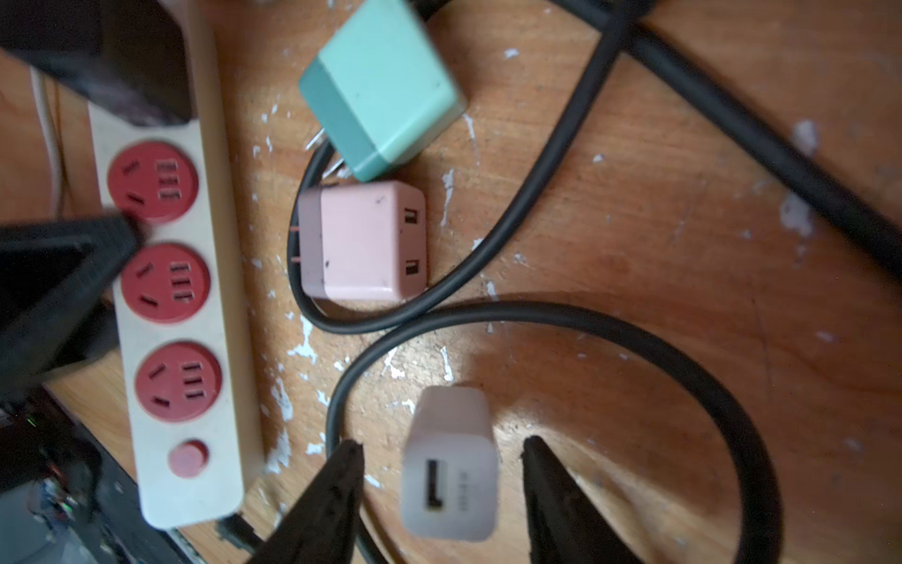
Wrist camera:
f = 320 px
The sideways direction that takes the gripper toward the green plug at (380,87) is left.
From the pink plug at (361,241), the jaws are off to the right as seen in the photo.
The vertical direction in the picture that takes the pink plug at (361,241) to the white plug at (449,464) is down.
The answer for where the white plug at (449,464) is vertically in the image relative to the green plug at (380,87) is down.
